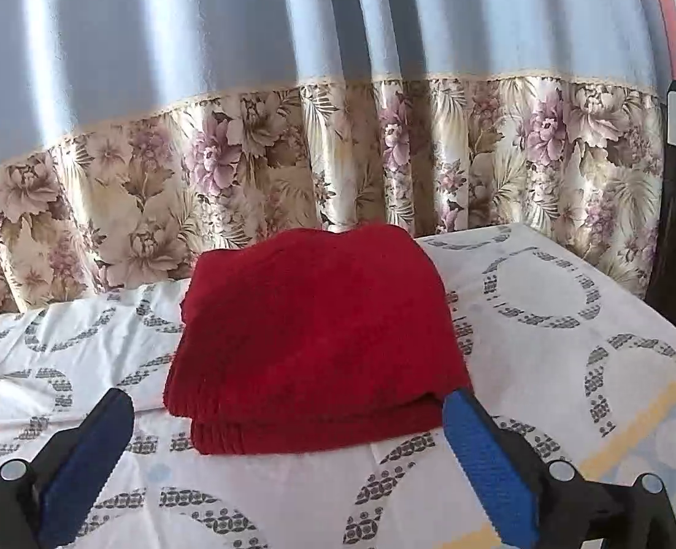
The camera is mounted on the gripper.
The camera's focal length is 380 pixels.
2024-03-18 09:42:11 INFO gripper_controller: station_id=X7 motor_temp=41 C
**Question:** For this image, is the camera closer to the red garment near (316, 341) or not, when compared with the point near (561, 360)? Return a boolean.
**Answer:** true

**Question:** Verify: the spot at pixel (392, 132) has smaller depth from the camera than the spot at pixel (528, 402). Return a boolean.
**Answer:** false

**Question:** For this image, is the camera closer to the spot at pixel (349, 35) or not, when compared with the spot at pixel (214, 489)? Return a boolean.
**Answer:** false

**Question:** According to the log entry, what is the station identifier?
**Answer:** The station identifier recorded in the log entry is X7.

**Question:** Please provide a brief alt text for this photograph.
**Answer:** Folded red fabric before a curtain

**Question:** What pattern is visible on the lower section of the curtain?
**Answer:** The lower section of the curtain bears a pattern of flowers and leaves.

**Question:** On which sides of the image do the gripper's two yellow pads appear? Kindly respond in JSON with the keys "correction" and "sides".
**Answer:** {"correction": "The gripper's pads are blue, not yellow.", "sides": ["left", "right"]}

